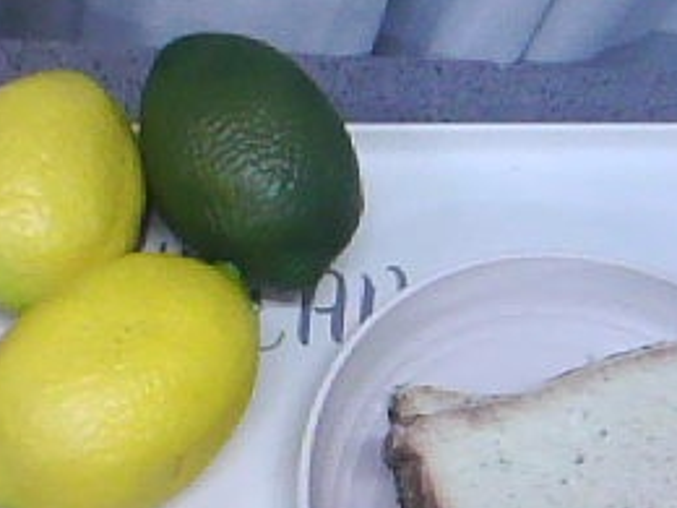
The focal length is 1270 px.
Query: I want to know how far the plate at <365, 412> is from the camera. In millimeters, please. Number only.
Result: 405
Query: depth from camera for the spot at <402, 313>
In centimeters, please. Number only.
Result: 41.2
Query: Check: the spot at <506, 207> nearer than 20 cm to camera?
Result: No.
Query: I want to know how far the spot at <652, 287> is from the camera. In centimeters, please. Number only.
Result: 45.2
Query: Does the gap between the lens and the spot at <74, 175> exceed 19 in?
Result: No.
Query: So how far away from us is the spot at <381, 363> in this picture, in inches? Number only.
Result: 16.2
